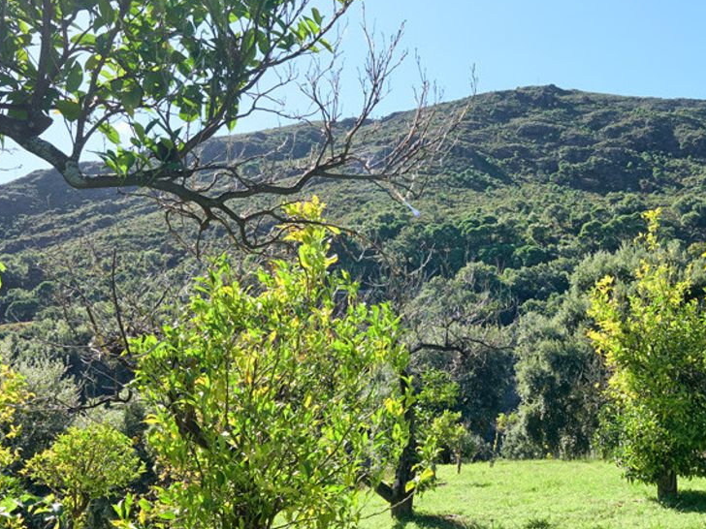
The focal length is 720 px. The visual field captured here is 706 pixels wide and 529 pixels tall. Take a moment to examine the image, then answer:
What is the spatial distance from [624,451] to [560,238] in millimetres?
52381

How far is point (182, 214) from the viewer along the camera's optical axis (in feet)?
16.7

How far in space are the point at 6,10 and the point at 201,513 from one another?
173 inches

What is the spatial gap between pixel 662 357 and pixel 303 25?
13.9 meters

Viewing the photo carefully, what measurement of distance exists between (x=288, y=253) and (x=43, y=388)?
2109cm

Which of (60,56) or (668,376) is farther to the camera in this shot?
(668,376)

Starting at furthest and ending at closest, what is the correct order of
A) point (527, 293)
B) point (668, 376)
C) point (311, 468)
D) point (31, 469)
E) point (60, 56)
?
point (527, 293) > point (31, 469) > point (668, 376) > point (311, 468) > point (60, 56)

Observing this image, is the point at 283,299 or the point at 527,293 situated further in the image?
the point at 527,293

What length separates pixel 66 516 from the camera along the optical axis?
16.2 meters

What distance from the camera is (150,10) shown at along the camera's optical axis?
4549 millimetres

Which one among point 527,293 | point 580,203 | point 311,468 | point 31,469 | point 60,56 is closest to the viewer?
point 60,56

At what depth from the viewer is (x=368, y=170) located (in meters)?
4.77

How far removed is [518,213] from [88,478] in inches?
2362

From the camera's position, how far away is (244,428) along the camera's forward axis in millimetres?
7086

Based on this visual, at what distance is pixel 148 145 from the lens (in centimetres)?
443

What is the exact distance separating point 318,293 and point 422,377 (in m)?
8.39

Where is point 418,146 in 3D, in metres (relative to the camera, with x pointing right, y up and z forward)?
(0.50, 0.79, 4.99)

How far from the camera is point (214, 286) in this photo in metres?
7.46

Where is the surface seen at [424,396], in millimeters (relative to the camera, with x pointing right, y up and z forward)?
(1359, -2364, 12641)

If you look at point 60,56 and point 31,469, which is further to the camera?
point 31,469

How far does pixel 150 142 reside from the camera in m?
4.42

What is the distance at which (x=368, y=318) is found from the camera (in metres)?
7.76

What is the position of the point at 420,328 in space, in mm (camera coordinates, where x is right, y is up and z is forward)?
(1998, -1791, 19545)
